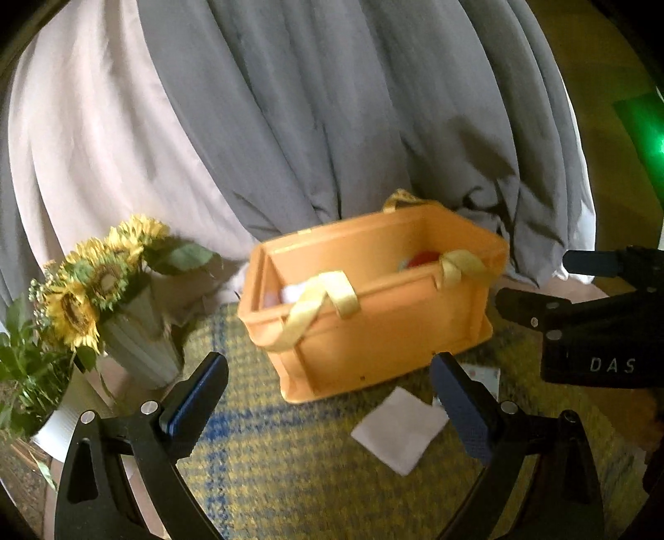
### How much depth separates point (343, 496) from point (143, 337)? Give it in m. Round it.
0.12

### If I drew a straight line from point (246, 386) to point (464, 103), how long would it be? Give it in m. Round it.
0.52

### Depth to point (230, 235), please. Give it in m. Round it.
0.45

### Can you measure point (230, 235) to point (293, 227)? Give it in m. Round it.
0.13

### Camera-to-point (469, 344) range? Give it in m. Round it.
0.28

